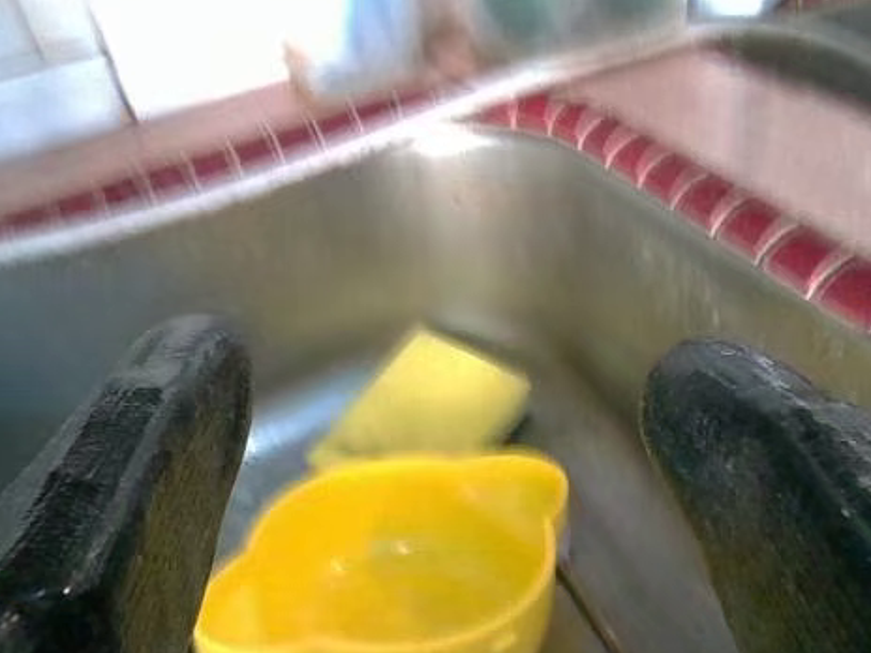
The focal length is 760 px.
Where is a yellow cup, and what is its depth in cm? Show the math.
Position in the image: (387, 592)
Opposite edges: (233, 560), (550, 606)
Size in pixels = √((550 - 233)² + (606 - 560)²) = 320 px
True size ≈ 10.6 cm
Distance from the camera = focal length × true size / size in pixels = 760 × 10.6 / 320 = 25.2 cm
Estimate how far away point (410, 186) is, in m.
0.343
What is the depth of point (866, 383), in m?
0.206
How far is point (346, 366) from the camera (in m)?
0.385
